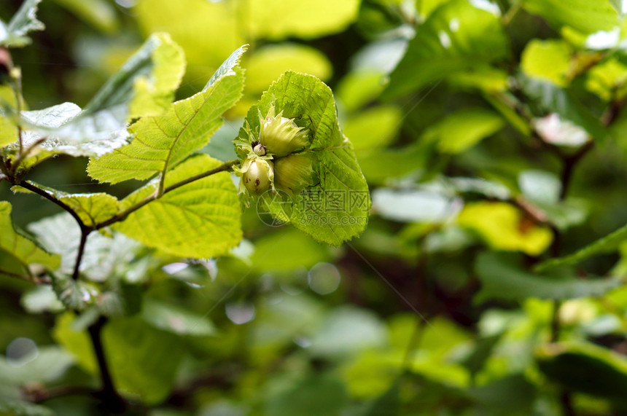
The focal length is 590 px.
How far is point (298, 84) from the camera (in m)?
0.235
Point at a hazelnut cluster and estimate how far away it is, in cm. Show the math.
Location: (275, 157)
Edges: (272, 189), (280, 111)
Apparent size = √((280 − 272)² + (189 − 111)²) = 78 px
Real size ≈ 3.1 cm
Depth = focal length × real size / apparent size = 590 × 3.1 / 78 = 23.4 cm
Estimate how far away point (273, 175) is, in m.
0.237
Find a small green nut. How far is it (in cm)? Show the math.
Location: (281, 134)
Edges: (259, 118), (302, 148)
Apparent size = √((302 − 259)² + (148 − 118)²) = 52 px
Real size ≈ 2.1 cm
Depth = focal length × real size / apparent size = 590 × 2.1 / 52 = 23.8 cm
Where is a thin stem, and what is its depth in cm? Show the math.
Location: (165, 191)
Edges: (93, 227), (238, 159)
Apparent size = √((238 − 93)² + (227 − 159)²) = 160 px
Real size ≈ 7.1 cm
Depth = focal length × real size / apparent size = 590 × 7.1 / 160 = 26.2 cm
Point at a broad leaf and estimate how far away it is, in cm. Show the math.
Location: (329, 163)
Edges: (289, 71), (341, 242)
Apparent size = √((341 − 289)² + (242 − 71)²) = 179 px
Real size ≈ 7.3 cm
Depth = focal length × real size / apparent size = 590 × 7.3 / 179 = 24.1 cm
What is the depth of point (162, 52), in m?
0.224
